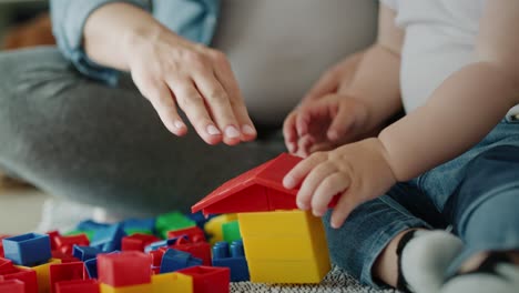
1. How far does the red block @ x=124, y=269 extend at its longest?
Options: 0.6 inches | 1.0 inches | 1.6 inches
1.6 inches
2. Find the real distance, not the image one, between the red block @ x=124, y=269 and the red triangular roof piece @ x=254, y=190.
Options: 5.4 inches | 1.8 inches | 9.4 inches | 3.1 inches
5.4 inches
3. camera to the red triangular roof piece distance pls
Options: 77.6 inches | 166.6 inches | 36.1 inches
36.1 inches
